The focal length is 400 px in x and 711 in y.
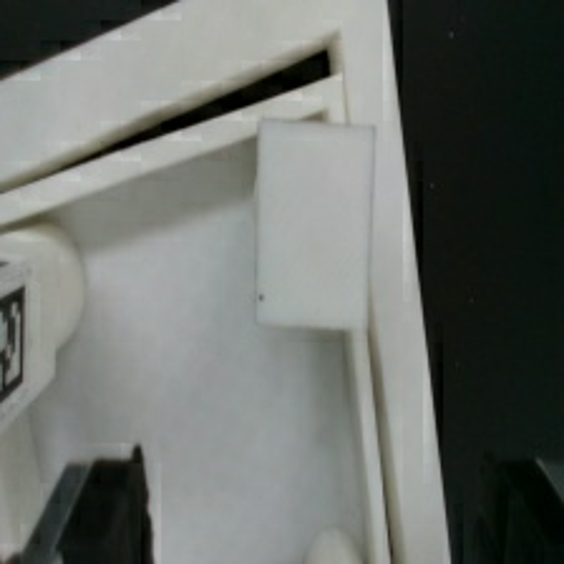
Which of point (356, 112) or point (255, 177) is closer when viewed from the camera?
point (356, 112)

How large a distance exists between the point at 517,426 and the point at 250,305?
147 millimetres

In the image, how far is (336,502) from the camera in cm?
20.9

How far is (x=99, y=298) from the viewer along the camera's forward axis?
0.628ft

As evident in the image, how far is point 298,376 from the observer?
20.2 cm

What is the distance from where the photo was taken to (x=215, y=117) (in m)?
0.18

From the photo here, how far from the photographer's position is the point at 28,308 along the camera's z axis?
0.15m

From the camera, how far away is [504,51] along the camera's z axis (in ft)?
0.65

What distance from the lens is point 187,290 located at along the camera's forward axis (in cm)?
19.4

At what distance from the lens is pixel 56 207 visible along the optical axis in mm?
185

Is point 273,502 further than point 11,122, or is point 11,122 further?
point 273,502

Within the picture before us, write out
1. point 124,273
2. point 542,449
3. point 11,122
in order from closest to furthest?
point 11,122, point 124,273, point 542,449

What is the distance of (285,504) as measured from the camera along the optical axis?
0.21 metres

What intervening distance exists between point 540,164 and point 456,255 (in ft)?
0.16

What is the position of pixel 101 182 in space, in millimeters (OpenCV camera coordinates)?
(-78, -23, 170)

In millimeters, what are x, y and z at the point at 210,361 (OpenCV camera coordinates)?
(-38, 23, 198)

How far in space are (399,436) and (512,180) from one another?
9.6cm

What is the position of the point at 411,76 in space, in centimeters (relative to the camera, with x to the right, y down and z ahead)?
(6.1, -5.5, 19.5)

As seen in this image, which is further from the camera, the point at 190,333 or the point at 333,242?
the point at 190,333

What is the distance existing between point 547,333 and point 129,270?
8.42 inches

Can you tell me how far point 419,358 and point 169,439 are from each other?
4.81 inches

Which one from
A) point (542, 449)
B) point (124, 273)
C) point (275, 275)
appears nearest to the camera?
point (275, 275)

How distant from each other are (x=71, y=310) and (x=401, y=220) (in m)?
0.15
